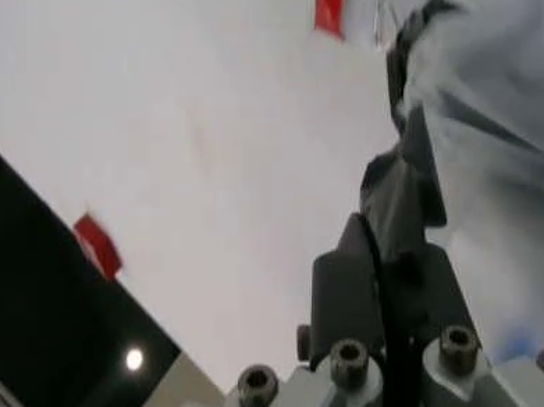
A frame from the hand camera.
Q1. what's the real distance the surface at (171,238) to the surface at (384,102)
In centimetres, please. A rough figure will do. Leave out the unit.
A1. 48

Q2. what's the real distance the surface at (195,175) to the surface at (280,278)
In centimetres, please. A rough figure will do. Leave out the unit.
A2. 14

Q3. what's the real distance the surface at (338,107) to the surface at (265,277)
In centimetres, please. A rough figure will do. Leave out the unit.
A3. 26

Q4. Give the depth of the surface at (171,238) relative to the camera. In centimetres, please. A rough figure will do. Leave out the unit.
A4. 71

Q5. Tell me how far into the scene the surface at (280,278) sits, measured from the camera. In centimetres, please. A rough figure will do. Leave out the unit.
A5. 53

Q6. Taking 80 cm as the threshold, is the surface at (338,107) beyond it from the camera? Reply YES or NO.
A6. NO

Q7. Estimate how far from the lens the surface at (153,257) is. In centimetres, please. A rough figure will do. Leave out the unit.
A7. 82

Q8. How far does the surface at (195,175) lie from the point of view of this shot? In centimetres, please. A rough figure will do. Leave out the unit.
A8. 55

